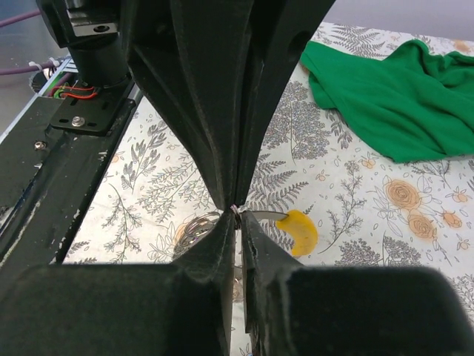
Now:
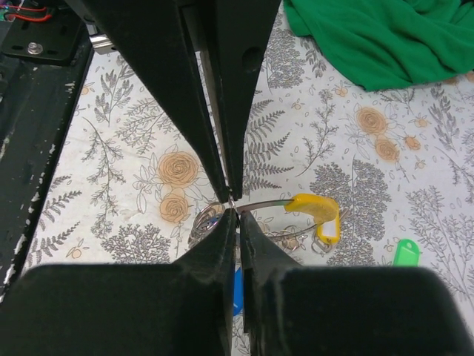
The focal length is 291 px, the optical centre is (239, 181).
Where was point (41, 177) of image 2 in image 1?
[61, 242]
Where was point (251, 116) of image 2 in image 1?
[273, 186]
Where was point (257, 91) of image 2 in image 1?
[281, 162]
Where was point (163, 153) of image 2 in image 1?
[181, 223]
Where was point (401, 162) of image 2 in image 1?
[440, 240]
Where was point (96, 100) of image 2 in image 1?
[124, 168]
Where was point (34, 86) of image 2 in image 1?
[71, 154]
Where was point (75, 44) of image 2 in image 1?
[113, 117]
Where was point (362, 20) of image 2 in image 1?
[388, 94]
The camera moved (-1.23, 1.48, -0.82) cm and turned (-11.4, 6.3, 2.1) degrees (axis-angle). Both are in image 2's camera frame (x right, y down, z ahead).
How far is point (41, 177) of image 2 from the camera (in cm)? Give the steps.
Match in image 1: (61, 242)
Lens distortion: small
Without the rotation = (61, 242) rotated by (11.4, -6.3, -2.1) degrees = (20, 193)
Disparity in x = 20 - 41 = -21 px
Pixels from centre = 20 - 239 = -219 px
Depth = (focal length × move right - pixels from centre × move ahead) / disparity = (291 × (-1.23) - (-219) × (-0.82)) / (-21) = (-357.93 - 179.58) / (-21) = -537.51 / (-21) = 25.6 cm
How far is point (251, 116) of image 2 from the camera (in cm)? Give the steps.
Match in image 1: (273, 186)
Lens distortion: small
Without the rotation = (273, 186) rotated by (11.4, -6.3, -2.1) degrees = (240, 127)
Disparity in x = 240 - 251 = -11 px
Pixels from centre = 240 - 239 = 1 px
Depth = (focal length × move right - pixels from centre × move ahead) / disparity = (291 × (-1.23) - 1 × (-0.82)) / (-11) = (-357.93 - (-0.82)) / (-11) = -357.11 / (-11) = 32.5 cm
